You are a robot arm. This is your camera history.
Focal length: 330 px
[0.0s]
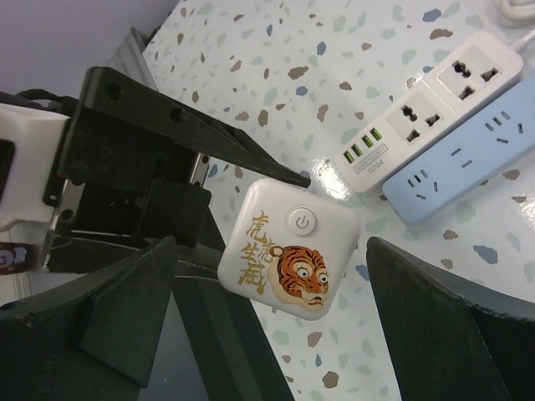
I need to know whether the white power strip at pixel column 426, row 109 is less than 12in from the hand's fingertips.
Yep.

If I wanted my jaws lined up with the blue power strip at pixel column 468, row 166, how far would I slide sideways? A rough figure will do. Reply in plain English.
Estimate: 6in right.

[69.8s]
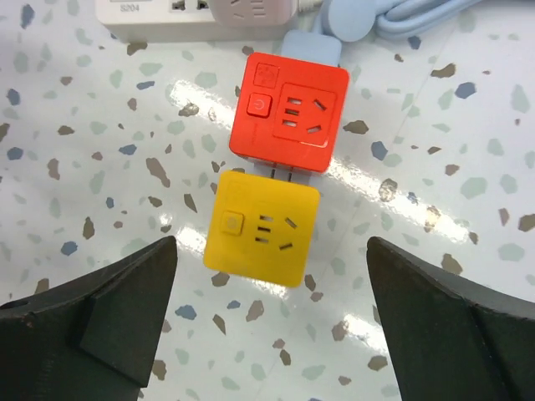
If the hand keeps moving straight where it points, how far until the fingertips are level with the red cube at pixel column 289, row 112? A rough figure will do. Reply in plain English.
About 3in.

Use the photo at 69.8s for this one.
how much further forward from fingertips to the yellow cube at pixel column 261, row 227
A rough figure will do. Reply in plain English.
1in from the fingertips.

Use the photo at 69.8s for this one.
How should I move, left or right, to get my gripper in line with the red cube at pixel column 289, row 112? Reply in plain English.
I'd say right.

